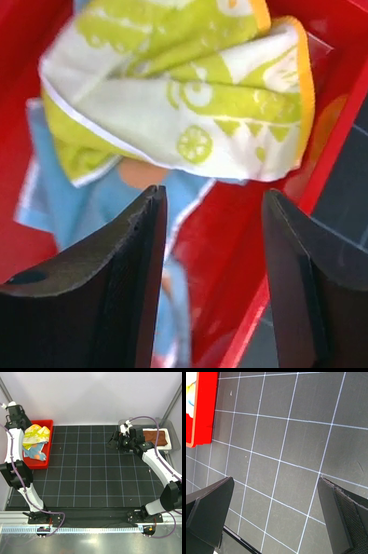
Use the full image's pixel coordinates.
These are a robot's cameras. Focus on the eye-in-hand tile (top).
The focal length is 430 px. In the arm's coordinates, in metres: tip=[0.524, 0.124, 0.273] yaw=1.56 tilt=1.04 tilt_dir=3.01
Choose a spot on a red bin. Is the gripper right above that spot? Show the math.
Red bin: pixel (352, 15)
Going straight down, the gripper lands at: (162, 208)
Gap right in the picture ≈ 0.165 m
Gap up in the picture ≈ 0.175 m
Picture right, in the arm's axes = (cos(yaw), sin(yaw)) = (cos(1.56), sin(1.56)) = (0.011, 1.000)
Picture up, in the arm's axes = (-sin(yaw), cos(yaw)) = (-1.000, 0.011)
Move = gap right × picture right + gap up × picture up = 0.165 × (0.011, 1.000) + 0.175 × (-1.000, 0.011) = (-0.173, 0.167) m
New position = tip + move = (0.524, 0.124) + (-0.173, 0.167) = (0.351, 0.291) m
Length of the move = √((-0.173)² + 0.167²) = 0.240 m
Lined up (within 0.02 m)? 0.240 ≥ 0.02, so no
